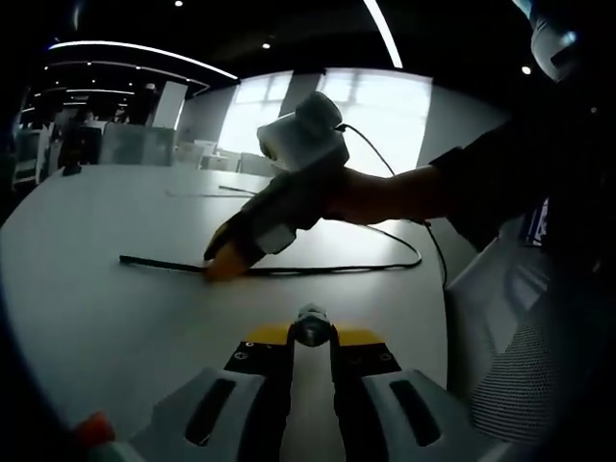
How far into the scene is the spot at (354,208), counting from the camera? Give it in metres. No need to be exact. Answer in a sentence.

By my estimate, the spot at (354,208) is 0.20 m from the camera.

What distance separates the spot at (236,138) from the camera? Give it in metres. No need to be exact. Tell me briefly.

The spot at (236,138) sits 4.11 m from the camera.

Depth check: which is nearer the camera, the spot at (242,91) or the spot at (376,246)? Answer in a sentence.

Comparing the spot at (242,91) with the spot at (376,246), the nearer to the camera is the spot at (376,246).

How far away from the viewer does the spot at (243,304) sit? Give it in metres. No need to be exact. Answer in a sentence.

The z-distance from the camera to the spot at (243,304) is 0.17 m.

